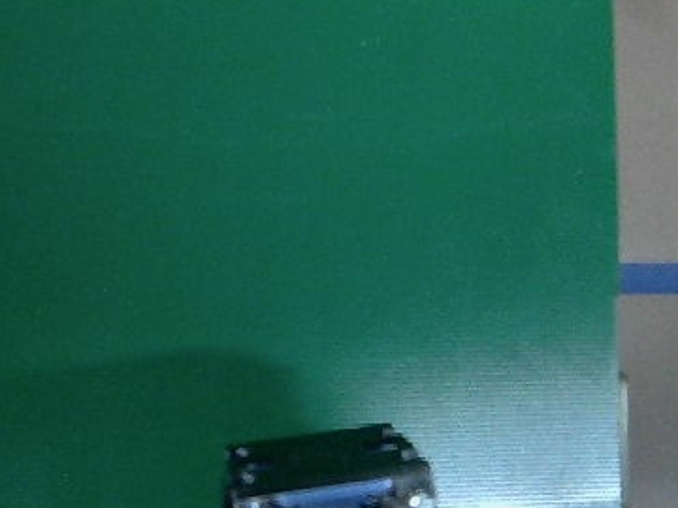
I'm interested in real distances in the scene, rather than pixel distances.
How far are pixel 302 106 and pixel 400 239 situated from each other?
0.037 m

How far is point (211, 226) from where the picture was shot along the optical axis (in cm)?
19.0

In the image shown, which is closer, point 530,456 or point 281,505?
point 281,505

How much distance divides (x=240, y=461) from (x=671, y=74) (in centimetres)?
21.1

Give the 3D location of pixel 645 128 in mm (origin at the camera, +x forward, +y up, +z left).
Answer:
(291, 40, -99)

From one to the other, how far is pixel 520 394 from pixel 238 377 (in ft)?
0.212

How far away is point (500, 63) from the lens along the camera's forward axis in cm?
20.4

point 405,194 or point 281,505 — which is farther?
point 405,194

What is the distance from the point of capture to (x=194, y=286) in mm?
188

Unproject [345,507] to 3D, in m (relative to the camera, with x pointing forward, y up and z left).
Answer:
(0.141, -0.041, -0.001)

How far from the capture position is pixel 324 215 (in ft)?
0.638

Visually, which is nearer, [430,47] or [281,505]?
[281,505]

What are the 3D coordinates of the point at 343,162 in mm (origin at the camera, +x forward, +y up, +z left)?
(196, 20, -1)

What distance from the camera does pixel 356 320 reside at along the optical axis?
195mm

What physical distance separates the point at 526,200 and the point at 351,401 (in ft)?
0.200

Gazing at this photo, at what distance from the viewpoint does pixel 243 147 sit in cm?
19.2

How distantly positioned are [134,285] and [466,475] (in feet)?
0.280

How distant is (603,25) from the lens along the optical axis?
0.686 ft

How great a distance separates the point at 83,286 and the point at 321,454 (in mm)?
65

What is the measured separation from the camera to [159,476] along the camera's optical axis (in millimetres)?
185

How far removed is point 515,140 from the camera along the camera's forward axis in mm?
203
